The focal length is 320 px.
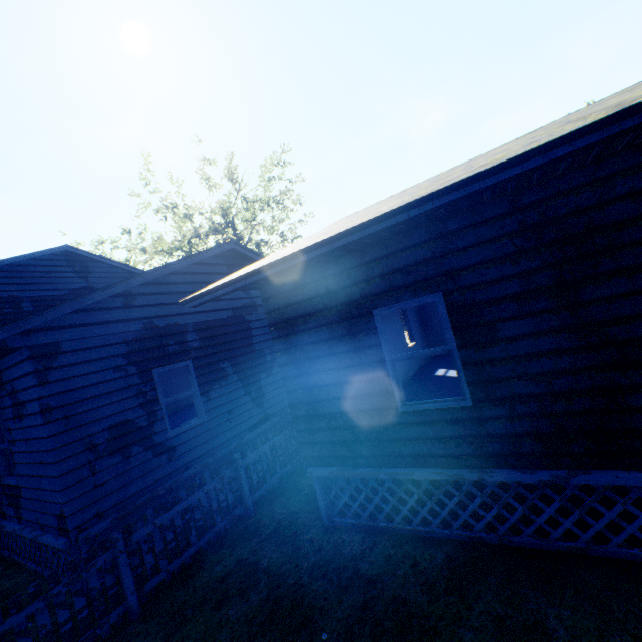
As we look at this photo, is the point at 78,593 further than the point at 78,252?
No

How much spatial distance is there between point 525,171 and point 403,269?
78.3 inches

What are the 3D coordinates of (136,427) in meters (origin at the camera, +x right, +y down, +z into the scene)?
(-3.89, 2.26, 6.79)

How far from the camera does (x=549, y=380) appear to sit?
387 cm

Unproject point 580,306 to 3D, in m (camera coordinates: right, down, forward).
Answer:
(2.94, -0.16, 3.63)

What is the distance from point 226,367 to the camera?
9.10 metres

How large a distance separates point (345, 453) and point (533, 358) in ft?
10.5

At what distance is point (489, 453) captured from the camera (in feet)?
14.1

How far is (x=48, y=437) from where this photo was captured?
219 inches

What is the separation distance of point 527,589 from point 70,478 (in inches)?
280

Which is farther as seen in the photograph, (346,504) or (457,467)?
(346,504)

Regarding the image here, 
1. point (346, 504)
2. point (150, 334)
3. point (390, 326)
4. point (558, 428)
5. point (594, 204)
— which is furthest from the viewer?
point (390, 326)

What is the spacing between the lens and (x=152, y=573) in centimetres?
520

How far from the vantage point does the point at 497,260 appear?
13.1ft

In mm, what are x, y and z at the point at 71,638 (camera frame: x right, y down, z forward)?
(-3291, 4192, 4238)

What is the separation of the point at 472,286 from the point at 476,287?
0.16 ft

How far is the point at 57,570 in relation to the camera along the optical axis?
428 centimetres

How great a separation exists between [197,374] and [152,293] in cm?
229

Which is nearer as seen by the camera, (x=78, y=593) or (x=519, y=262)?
(x=519, y=262)

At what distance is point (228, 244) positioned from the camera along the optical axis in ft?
31.1

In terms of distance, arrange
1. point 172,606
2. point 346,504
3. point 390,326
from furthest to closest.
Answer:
point 390,326 > point 346,504 > point 172,606

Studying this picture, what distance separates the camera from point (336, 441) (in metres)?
5.52

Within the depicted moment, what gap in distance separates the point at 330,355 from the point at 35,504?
6484mm
